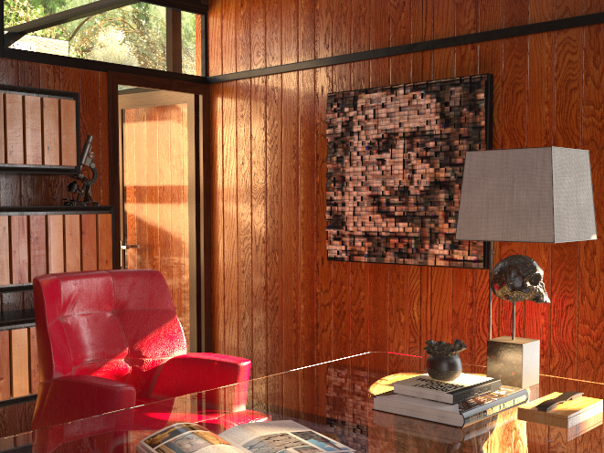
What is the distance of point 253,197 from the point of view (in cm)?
468

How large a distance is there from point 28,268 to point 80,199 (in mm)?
650

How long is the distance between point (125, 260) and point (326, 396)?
3.09 meters

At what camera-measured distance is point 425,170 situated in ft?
12.6

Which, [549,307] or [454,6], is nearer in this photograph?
[549,307]

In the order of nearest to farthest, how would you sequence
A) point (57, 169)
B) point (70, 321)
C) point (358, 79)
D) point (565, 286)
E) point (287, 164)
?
point (70, 321) → point (565, 286) → point (57, 169) → point (358, 79) → point (287, 164)

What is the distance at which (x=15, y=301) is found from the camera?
154 inches

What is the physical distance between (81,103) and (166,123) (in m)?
0.87

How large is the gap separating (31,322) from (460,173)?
2089 mm

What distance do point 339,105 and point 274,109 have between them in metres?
0.50

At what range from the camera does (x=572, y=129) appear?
137 inches

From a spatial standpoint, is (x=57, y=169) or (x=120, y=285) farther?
(x=57, y=169)

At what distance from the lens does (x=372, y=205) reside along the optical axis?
4.05 m

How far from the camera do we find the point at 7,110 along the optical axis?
3.54 m

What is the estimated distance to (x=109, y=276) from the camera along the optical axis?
3070 mm

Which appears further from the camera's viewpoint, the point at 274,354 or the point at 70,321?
the point at 274,354

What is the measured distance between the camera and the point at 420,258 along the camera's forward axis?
3886 mm

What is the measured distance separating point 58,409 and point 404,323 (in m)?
1.95

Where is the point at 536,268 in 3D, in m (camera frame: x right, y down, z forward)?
(0.72, 0.13, 2.53)

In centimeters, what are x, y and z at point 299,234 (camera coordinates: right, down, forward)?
(-2, 4, 446)

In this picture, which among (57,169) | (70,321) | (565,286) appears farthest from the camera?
(57,169)

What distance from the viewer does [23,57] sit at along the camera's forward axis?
3.96m

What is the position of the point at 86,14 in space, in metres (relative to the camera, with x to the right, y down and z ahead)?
(-1.14, -1.12, 4.25)
